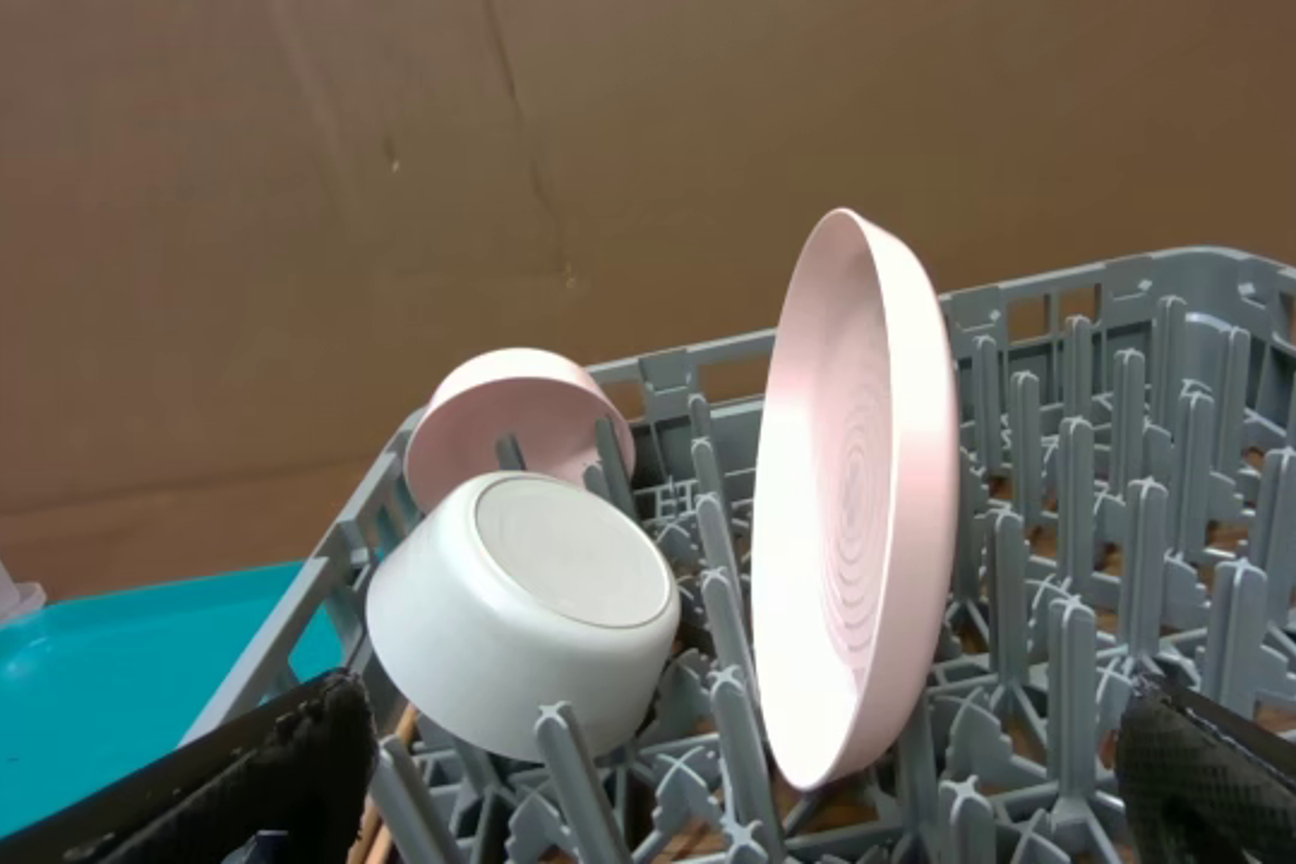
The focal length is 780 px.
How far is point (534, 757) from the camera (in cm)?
26.4
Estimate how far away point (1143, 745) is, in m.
0.089
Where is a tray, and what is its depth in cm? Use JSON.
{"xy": [1210, 421], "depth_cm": 38.6}
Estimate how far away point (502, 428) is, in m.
0.408
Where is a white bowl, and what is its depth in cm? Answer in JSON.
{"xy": [522, 603], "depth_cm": 25.6}
